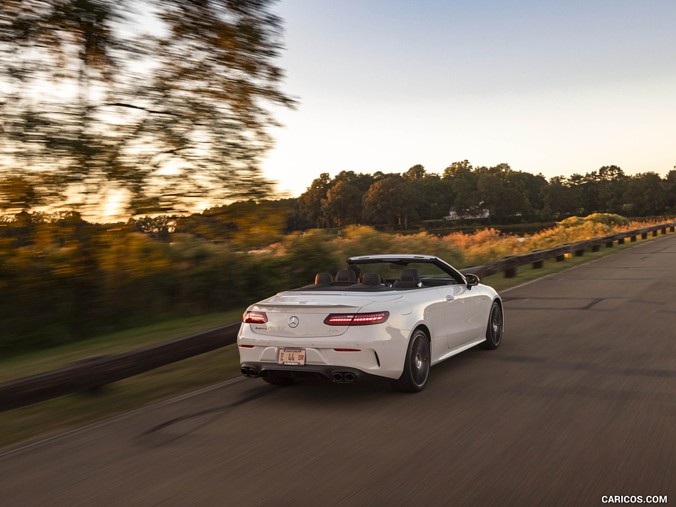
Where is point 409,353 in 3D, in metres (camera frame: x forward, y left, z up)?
(5.90, -0.68, -0.95)

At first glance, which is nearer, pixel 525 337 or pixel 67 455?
pixel 67 455

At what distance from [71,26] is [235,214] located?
14.0ft

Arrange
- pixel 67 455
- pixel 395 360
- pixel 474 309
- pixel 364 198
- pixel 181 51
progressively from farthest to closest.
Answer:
pixel 364 198, pixel 181 51, pixel 474 309, pixel 395 360, pixel 67 455

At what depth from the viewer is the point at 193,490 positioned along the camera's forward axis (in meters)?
3.82

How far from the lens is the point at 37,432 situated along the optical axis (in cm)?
538

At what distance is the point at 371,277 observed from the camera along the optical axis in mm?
6438

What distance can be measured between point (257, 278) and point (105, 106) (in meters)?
5.02

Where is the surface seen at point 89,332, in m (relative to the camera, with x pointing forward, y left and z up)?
(10.69, 4.29, -1.36)

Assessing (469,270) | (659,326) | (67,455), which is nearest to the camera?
(67,455)

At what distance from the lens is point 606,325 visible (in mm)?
9523

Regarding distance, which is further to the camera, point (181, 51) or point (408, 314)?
point (181, 51)

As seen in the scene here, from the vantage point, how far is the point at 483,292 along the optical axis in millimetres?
7961

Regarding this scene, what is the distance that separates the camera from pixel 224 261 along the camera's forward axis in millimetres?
12734

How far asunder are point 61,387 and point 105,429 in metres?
0.65

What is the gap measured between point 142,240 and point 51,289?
1.71 m

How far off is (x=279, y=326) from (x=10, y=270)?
5746 mm

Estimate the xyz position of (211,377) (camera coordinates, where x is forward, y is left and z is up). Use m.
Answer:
(7.30, 1.49, -1.47)

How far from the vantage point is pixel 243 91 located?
38.4ft

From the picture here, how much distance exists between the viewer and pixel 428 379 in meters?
6.55

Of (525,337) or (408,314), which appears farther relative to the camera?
(525,337)

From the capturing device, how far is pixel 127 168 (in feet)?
34.9

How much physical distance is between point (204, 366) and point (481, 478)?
5038mm
